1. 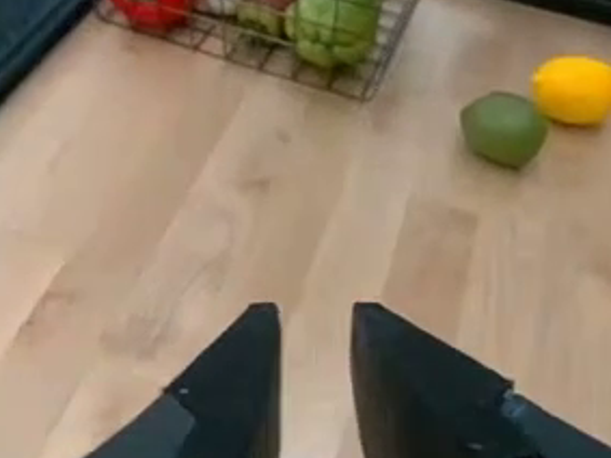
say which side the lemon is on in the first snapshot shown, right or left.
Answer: Right
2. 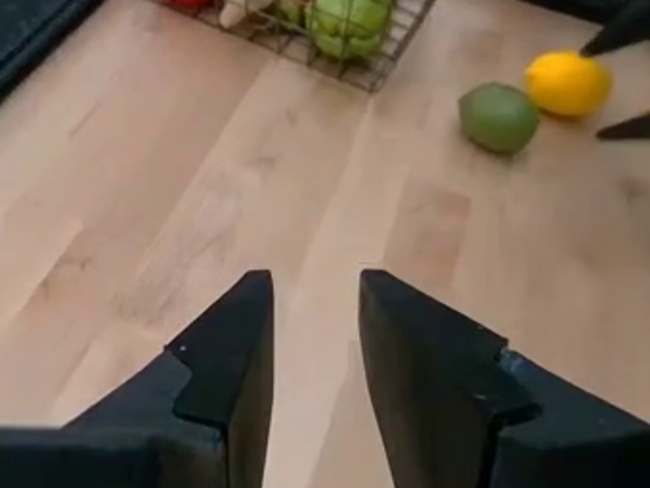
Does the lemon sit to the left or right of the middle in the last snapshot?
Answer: Right
